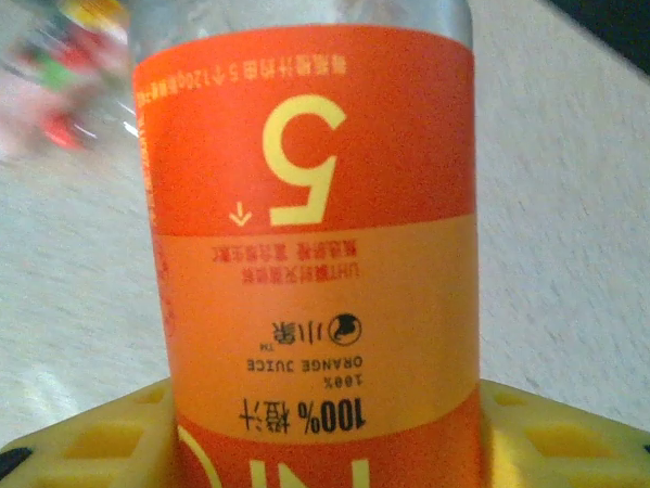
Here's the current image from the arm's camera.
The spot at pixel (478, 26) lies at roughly 41 cm from the camera.
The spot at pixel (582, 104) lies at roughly 38 cm from the camera.
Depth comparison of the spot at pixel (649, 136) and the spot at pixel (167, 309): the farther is the spot at pixel (649, 136).
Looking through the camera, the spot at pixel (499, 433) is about 7 cm away.
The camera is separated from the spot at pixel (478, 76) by 39 cm.
